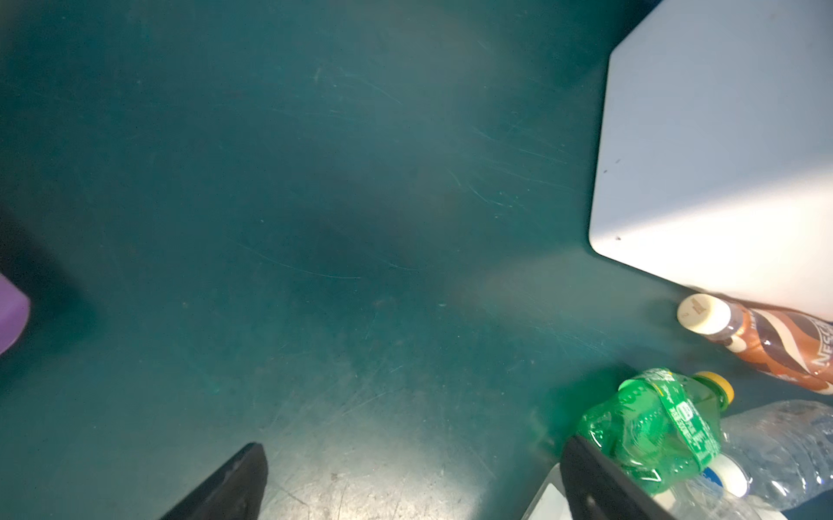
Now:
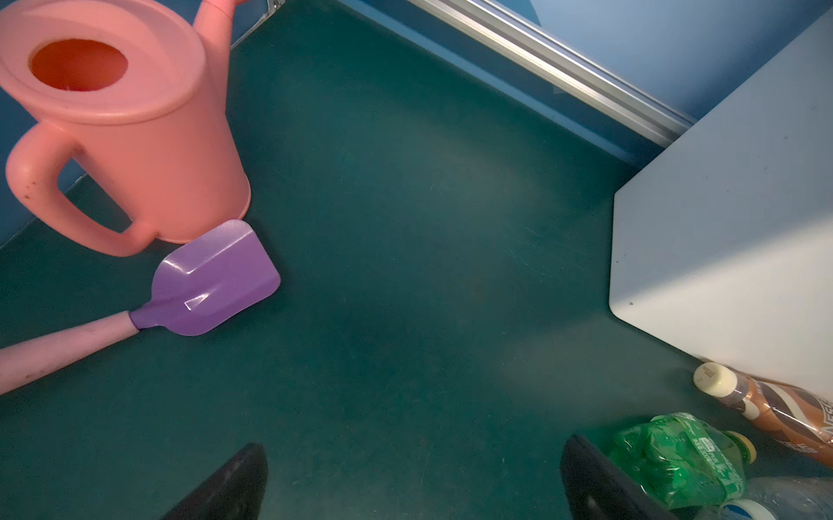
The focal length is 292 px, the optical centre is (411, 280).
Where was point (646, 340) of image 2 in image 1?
[629, 274]
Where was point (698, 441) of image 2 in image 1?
[675, 410]
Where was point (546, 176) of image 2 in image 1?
[511, 30]
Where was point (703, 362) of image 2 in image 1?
[692, 291]
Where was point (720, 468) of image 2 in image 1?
[696, 439]
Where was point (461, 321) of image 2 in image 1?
[378, 303]
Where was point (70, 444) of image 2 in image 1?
out of view
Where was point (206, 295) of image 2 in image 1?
out of view
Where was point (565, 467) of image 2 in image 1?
on the gripper
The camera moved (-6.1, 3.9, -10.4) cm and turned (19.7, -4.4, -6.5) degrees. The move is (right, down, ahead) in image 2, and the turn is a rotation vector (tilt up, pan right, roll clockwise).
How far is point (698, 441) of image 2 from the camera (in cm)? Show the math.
Same point in image 1: (675, 410)
Lens distortion: small, but non-square pixels can throw off triangulation
Depth by eye ~ 25.8 cm
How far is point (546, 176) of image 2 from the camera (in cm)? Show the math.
Same point in image 1: (511, 30)
Lens distortion: small, but non-square pixels can throw off triangulation
Depth by eye ~ 38.4 cm
